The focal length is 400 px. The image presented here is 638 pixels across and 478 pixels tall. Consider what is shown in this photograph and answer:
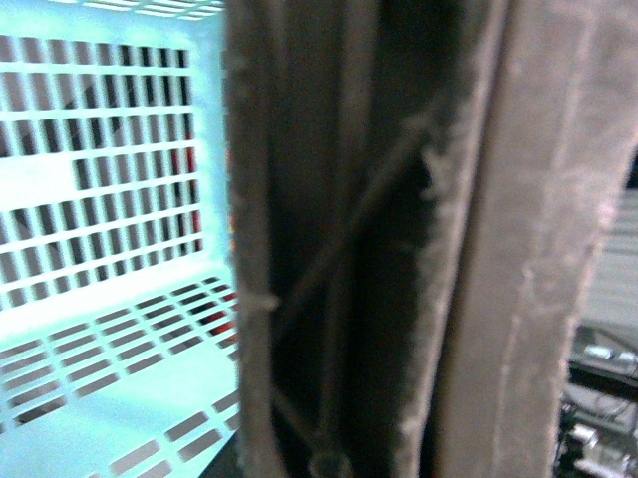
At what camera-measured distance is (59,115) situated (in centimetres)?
25.0

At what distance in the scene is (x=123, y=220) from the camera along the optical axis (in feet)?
0.983

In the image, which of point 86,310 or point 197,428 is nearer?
point 197,428

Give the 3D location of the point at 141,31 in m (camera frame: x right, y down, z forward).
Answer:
(-0.115, -0.139, 0.256)

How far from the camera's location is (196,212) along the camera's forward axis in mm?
343

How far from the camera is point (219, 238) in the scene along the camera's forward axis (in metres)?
0.342

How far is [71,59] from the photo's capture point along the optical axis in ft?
0.817

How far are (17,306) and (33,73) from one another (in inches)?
6.01

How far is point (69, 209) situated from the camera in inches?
10.90

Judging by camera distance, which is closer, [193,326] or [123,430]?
[123,430]

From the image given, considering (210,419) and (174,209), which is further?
(174,209)

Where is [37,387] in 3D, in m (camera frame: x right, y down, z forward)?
(-0.167, 0.086, 0.235)

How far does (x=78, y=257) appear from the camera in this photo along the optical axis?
28.8 cm

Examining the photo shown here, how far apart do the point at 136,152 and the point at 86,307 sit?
4.75 inches

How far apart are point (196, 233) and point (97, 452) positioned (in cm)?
17.9

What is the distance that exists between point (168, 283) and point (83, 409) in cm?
12.5

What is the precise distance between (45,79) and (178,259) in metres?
0.155

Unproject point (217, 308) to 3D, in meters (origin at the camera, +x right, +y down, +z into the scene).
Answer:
(-0.078, 0.049, 0.309)

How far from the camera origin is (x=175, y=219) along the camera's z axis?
0.325 metres

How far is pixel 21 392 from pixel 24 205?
4.54 inches

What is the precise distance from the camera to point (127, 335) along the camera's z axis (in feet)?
0.920
